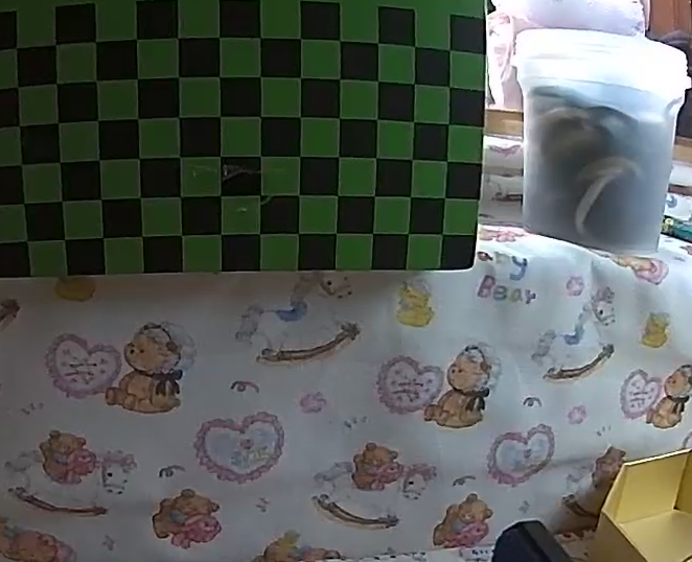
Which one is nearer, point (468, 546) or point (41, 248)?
point (41, 248)

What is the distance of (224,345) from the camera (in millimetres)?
243

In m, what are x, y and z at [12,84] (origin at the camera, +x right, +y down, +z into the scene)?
(-0.104, -0.067, 0.181)

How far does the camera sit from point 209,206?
0.683 feet

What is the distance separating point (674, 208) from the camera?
1.329 feet

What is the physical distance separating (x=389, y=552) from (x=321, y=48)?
224 millimetres

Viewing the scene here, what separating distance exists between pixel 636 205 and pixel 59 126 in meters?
0.26

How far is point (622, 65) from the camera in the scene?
27.3 centimetres

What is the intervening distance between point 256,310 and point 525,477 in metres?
0.16

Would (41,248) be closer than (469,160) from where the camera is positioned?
Yes

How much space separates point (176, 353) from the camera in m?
0.24

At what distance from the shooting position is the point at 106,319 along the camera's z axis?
0.747 ft

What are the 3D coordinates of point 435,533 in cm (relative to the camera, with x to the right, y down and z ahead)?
(4.6, 11.9, 29.0)

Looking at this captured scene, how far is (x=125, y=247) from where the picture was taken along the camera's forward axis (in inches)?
8.07

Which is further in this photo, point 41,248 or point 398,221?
point 398,221

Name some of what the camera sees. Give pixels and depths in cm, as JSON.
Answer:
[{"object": "green checkered box", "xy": [230, 99], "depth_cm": 20.0}]

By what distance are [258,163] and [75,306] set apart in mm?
88

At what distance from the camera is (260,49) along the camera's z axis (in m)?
0.20
